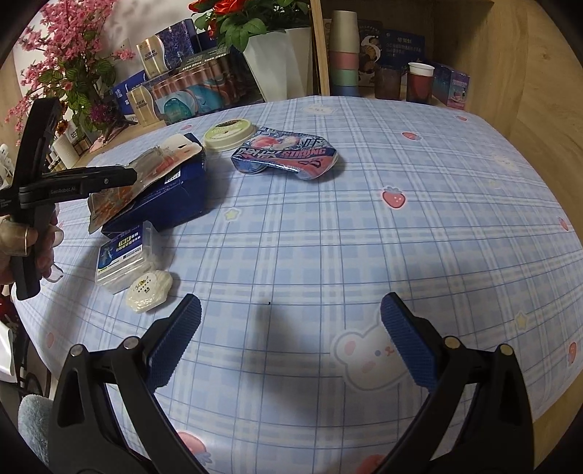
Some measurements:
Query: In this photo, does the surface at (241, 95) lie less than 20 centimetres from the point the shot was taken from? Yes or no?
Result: no
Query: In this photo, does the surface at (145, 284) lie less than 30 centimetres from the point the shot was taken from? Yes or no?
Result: yes
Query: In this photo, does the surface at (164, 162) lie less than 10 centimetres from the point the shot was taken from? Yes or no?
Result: no
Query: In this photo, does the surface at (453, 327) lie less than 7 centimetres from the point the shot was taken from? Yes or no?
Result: no
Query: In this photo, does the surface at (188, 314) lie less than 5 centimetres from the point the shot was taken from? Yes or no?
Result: no
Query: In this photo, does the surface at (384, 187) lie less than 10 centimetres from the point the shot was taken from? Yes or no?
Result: no
